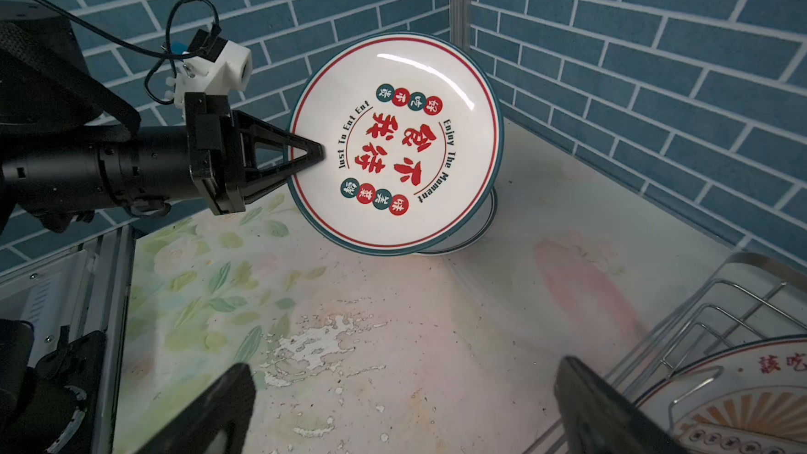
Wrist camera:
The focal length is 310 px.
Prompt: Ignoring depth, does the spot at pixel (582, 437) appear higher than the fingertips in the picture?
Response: no

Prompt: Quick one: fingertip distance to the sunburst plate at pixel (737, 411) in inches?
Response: 11.4

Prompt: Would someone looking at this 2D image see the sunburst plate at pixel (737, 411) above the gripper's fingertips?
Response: no

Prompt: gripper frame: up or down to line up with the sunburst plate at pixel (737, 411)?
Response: down

